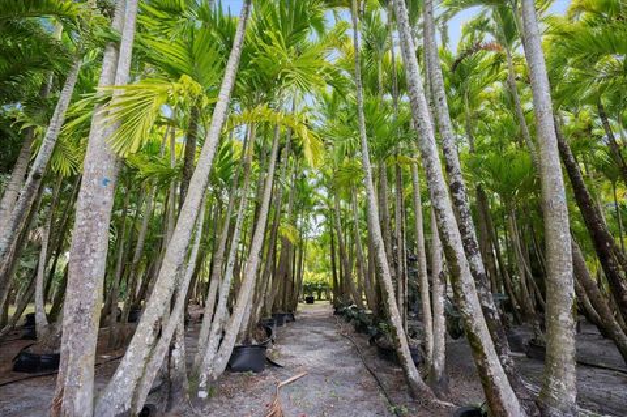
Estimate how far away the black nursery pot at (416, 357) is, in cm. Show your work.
Edge pixels: (410, 346), (417, 366)
Physical size ≈ 32.5 cm
Apparent size = √((417 − 410)² + (366 − 346)²) = 21 px
Focal length ≈ 320 px
Depth = focal length × physical size ÷ apparent size = 320 × 32.5 ÷ 21 = 495.2 cm
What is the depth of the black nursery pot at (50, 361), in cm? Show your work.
Edge pixels: (40, 361), (59, 361)
Physical size ≈ 27.8 cm
Apparent size = 59 − 40 = 19 px
Depth = focal length × physical size ÷ apparent size = 320 × 27.8 ÷ 19 = 468.2 cm
